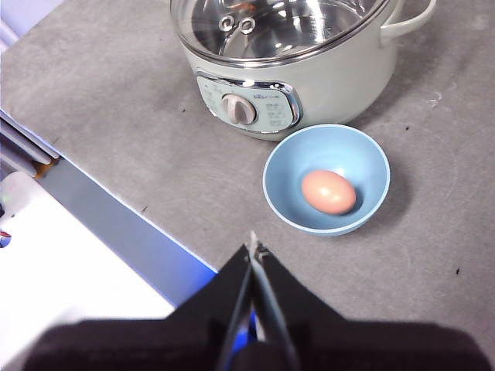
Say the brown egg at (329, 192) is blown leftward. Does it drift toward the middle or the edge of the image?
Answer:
the middle
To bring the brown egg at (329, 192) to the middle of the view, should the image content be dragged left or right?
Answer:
left
